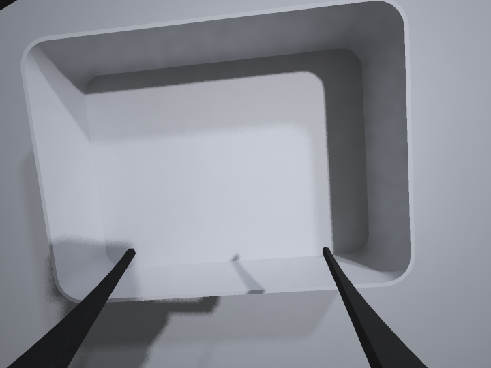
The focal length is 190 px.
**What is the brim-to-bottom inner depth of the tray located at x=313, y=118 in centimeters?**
5

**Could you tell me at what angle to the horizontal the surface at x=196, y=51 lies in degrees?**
90

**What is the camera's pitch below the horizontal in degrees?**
85

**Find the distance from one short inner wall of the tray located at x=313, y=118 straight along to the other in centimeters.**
25

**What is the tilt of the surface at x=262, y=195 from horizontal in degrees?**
0

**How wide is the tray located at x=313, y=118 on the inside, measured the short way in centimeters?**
18

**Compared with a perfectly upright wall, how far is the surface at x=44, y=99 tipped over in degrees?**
0

